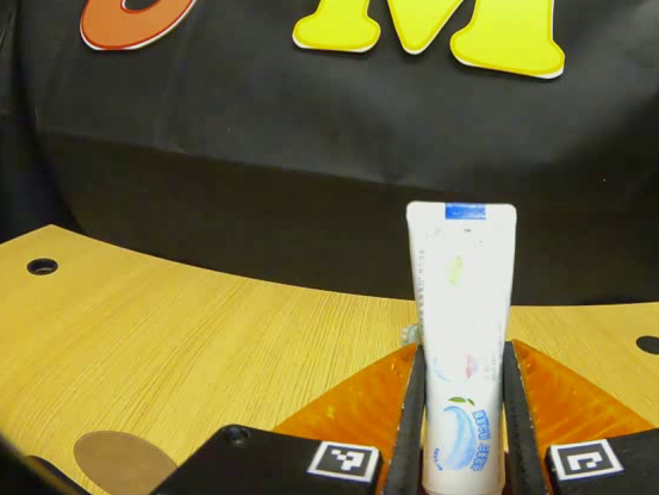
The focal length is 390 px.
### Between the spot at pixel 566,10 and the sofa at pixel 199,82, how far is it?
Not in view.

### Calculate the distance from the spot at pixel 548,149 to the wooden desktop at pixel 187,338.
Approx. 49.7 centimeters.

### Can you see a toothpaste tube? True or false?
True.

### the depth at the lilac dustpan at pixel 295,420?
No lilac dustpan in view.

